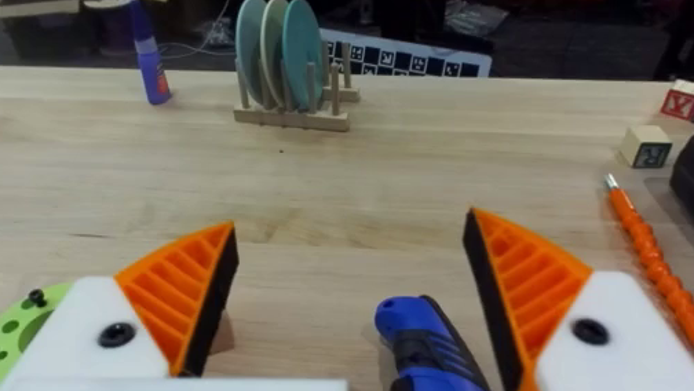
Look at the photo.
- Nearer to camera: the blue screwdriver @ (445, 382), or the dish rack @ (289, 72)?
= blue screwdriver
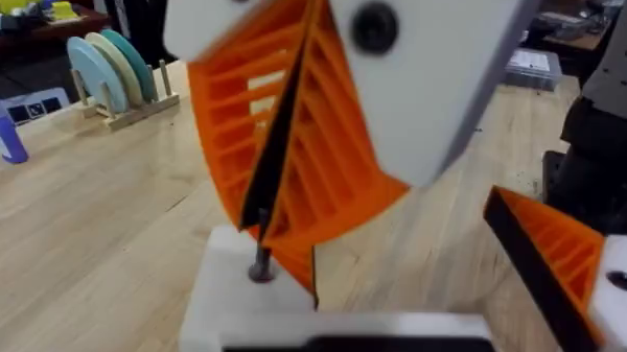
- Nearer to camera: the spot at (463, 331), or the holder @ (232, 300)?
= spot at (463, 331)
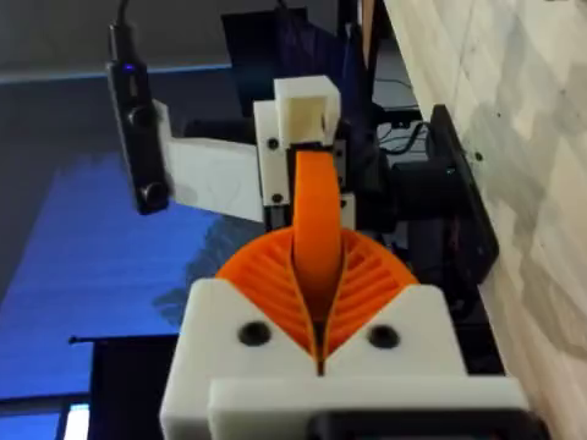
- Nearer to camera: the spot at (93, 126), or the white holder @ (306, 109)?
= white holder @ (306, 109)
